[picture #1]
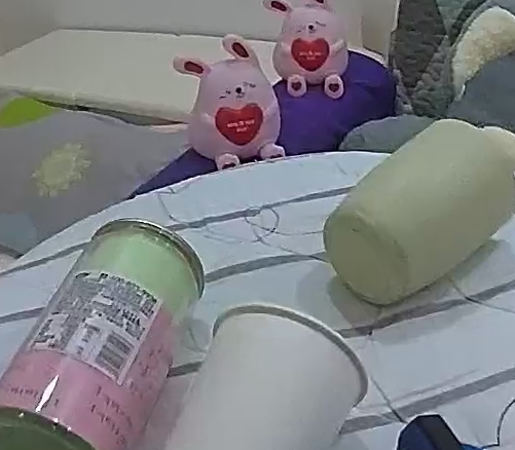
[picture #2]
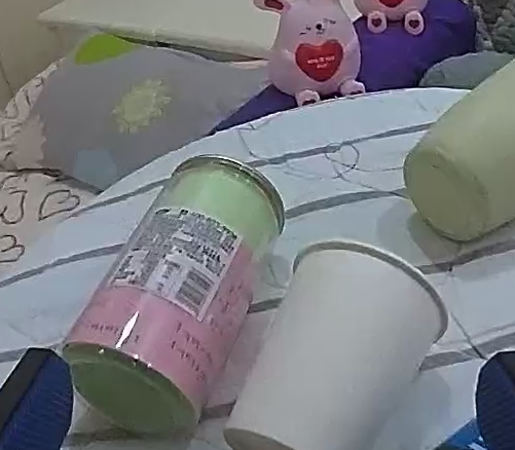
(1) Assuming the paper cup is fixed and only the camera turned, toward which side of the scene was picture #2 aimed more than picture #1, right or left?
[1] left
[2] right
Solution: 1
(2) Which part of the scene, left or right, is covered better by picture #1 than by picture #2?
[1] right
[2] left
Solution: 1
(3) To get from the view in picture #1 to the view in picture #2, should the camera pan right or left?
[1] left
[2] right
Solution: 1
